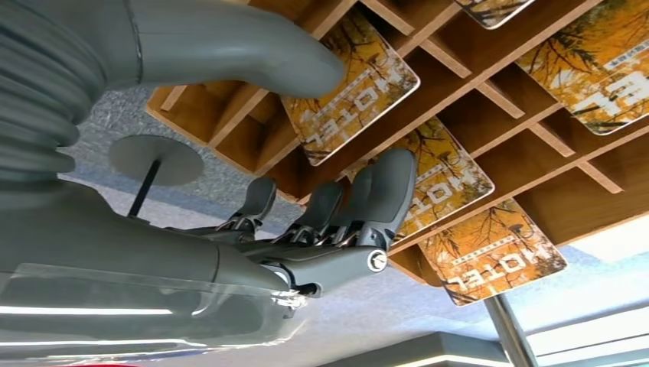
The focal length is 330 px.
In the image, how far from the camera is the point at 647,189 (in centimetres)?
14.3

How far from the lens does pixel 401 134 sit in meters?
0.16
